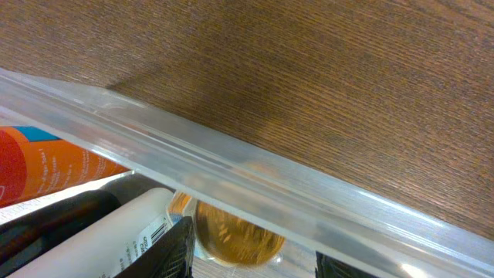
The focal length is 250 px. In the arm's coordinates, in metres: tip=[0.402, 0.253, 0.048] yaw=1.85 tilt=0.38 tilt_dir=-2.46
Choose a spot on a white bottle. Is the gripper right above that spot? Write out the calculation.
White bottle: at (102, 250)
Where the gripper would land: (259, 188)
Offset right in the image: about -0.050 m
Offset up in the image: about -0.005 m
Image right, in the arm's axes = (cos(yaw), sin(yaw)) = (cos(1.85), sin(1.85)) = (-0.276, 0.961)
Image up, in the arm's axes = (-sin(yaw), cos(yaw)) = (-0.961, -0.276)
Move = offset right * image right + offset up * image up = -0.050 * (-0.276, 0.961) + (-0.005) * (-0.961, -0.276) = (0.019, -0.047) m
Target = tip + move = (0.402, 0.253) + (0.019, -0.047) = (0.421, 0.206) m
Length of the move = sqrt(0.019^2 + (-0.047)^2) = 0.051 m
Lined up (within 0.02 m)? 0.051 >= 0.02, so no
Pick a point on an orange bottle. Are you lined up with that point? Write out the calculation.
Orange bottle: at (47, 165)
Where the gripper would land: (259, 188)
Offset right in the image: about -0.069 m
Offset up in the image: about 0.026 m
Image right, in the arm's axes = (cos(yaw), sin(yaw)) = (cos(1.85), sin(1.85)) = (-0.276, 0.961)
Image up, in the arm's axes = (-sin(yaw), cos(yaw)) = (-0.961, -0.276)
Move = offset right * image right + offset up * image up = -0.069 * (-0.276, 0.961) + 0.026 * (-0.961, -0.276) = (-0.006, -0.073) m
Target = tip + move = (0.402, 0.253) + (-0.006, -0.073) = (0.396, 0.180) m
Length of the move = sqrt((-0.006)^2 + (-0.073)^2) = 0.073 m
Lined up (within 0.02 m)? 0.073 >= 0.02, so no
